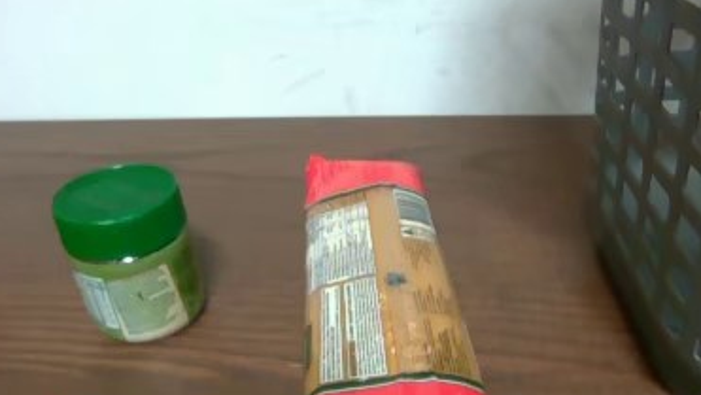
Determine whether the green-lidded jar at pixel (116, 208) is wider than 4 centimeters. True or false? True.
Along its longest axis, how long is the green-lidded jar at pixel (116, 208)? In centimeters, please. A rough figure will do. 10 centimeters.
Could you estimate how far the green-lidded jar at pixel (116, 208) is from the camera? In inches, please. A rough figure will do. 12 inches.
